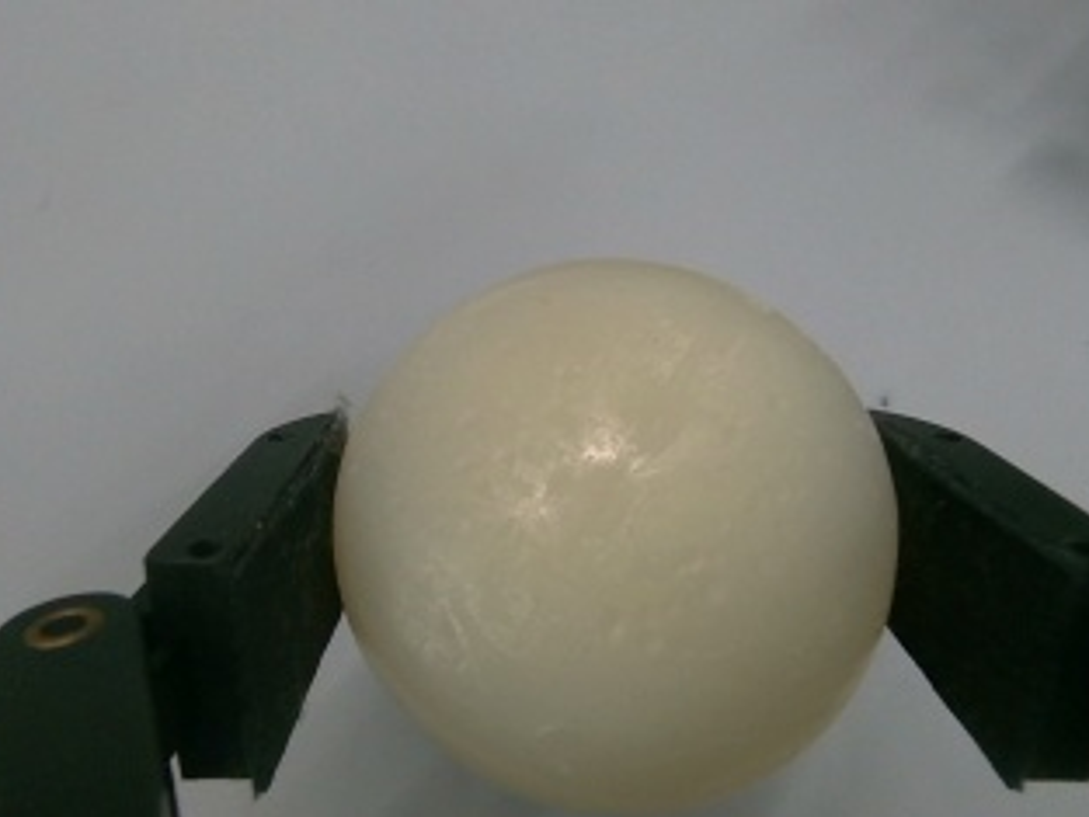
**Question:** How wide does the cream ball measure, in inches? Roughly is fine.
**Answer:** I'd say 2 inches.

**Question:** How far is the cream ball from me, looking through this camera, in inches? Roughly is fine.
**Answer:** 3 inches.

